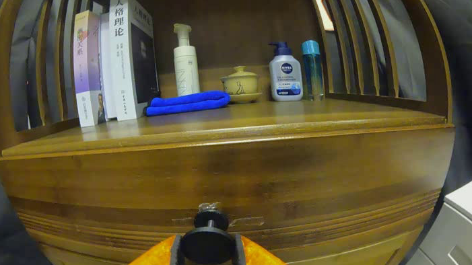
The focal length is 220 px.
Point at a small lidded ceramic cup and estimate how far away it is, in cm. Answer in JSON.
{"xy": [240, 83], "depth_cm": 38.1}
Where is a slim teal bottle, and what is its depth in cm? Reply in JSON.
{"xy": [312, 68], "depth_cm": 37.2}
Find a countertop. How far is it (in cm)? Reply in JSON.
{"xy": [289, 120], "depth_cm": 16.5}
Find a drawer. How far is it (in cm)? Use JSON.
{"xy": [221, 184], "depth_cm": 15.7}
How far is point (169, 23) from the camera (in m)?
0.430
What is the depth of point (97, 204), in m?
0.170
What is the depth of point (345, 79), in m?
0.357
